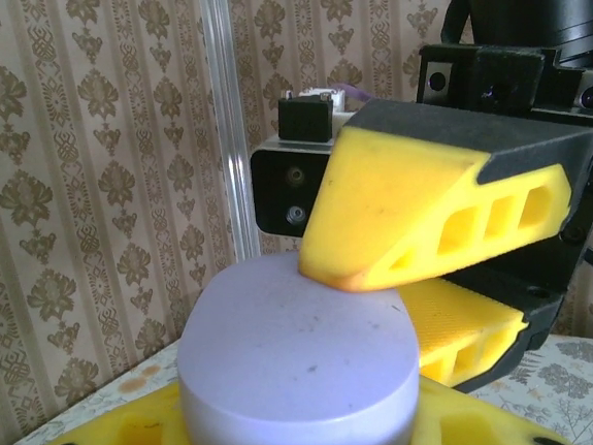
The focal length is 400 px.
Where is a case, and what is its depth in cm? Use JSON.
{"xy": [298, 352], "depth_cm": 5.9}
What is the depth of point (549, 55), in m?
0.118
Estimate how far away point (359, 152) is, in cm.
8.3
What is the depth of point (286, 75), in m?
0.778
